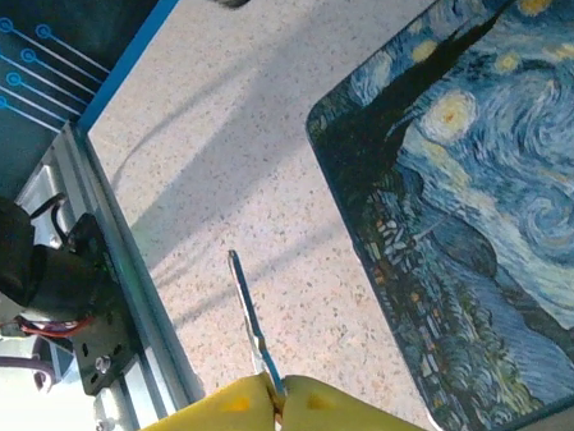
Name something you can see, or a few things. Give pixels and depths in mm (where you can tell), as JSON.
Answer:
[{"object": "key", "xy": [248, 322]}, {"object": "table", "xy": [283, 73], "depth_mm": 414}]

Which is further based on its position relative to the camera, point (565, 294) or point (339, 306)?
point (339, 306)

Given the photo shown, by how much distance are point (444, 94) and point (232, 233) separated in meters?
0.214

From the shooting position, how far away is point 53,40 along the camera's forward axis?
63.1 cm

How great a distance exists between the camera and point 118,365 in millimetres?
406

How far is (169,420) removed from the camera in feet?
0.242

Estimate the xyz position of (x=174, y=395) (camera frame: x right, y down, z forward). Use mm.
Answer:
(-82, 132, 362)

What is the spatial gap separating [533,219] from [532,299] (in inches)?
1.09

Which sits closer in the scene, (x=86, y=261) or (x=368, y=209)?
(x=368, y=209)

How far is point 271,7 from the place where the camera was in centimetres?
46.1

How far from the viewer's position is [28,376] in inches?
20.21

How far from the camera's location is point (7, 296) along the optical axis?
0.380 m

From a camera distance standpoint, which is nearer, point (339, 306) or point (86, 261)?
point (339, 306)

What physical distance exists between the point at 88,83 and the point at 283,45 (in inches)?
14.73

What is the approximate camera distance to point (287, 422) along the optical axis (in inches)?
2.89

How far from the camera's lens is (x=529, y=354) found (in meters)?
0.157

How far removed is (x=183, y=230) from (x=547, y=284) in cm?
31.6

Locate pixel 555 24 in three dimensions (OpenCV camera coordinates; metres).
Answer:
(0.101, -0.072, 0.190)
